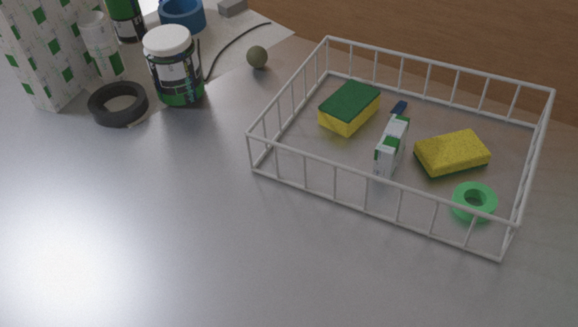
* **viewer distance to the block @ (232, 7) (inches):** 42.5
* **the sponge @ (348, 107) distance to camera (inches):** 31.3
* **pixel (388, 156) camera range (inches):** 27.1
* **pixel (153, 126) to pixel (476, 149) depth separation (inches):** 4.7
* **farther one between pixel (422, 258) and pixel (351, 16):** pixel (351, 16)
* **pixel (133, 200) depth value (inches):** 29.0
